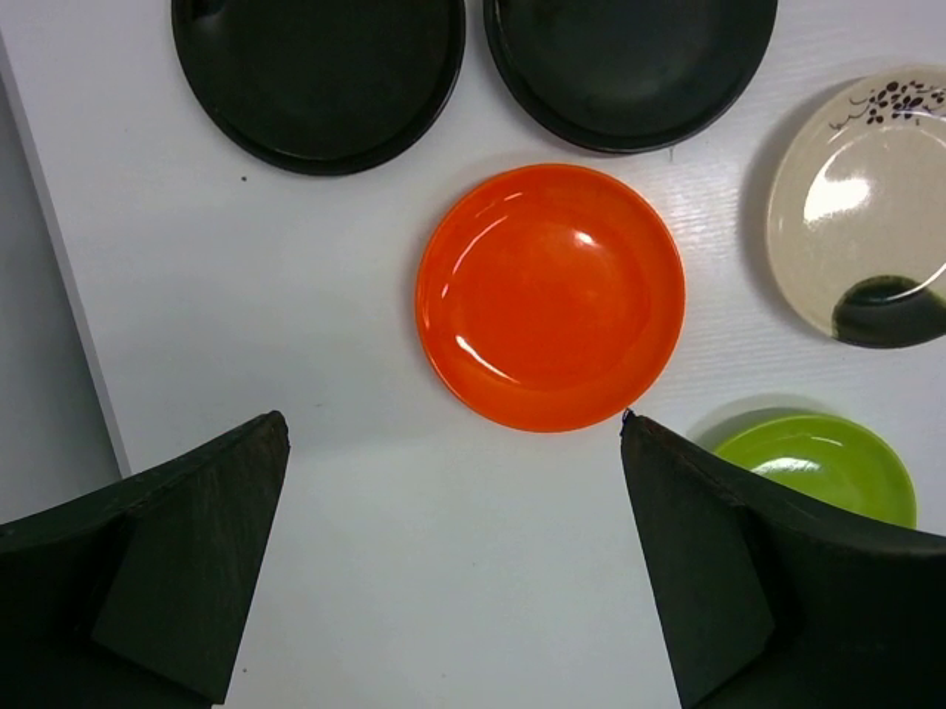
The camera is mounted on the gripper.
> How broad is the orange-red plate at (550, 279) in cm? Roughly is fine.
15 centimeters
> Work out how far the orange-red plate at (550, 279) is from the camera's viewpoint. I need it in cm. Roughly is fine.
34 centimeters
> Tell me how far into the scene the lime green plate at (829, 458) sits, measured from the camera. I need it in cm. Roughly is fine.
35 centimeters
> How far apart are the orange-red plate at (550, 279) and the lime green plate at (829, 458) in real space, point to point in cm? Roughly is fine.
21 centimeters
